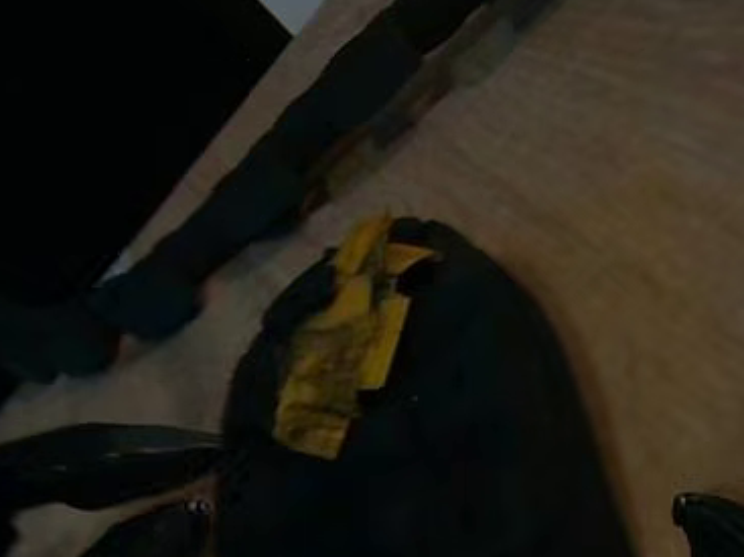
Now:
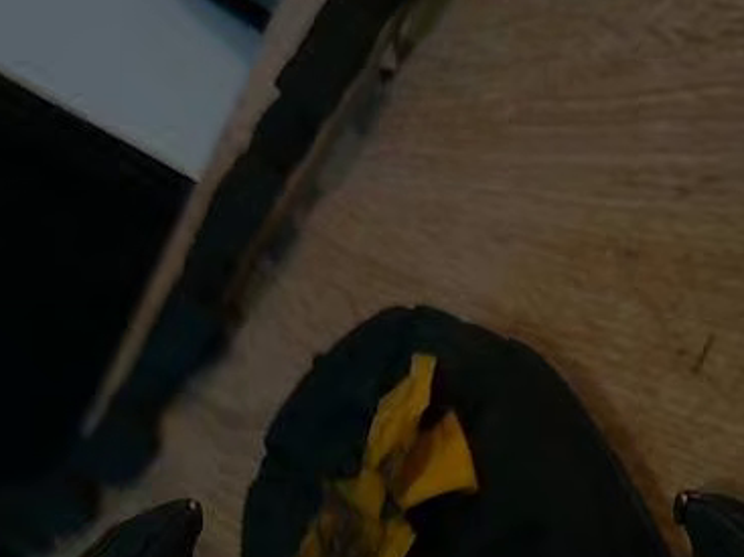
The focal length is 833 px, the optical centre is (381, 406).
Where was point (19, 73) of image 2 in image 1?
out of view
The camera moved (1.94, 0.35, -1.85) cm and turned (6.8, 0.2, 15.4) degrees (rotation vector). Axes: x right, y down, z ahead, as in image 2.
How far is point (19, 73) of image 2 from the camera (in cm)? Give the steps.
In image 1: out of view, so can't triangulate
Depth: about 65.5 cm
